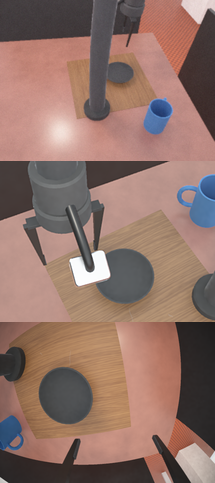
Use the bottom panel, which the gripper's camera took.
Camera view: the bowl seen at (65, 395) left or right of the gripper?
left
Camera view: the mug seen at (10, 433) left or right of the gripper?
left
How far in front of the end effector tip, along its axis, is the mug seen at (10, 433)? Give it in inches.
1.6in
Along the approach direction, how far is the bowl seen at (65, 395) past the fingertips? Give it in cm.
10.5cm
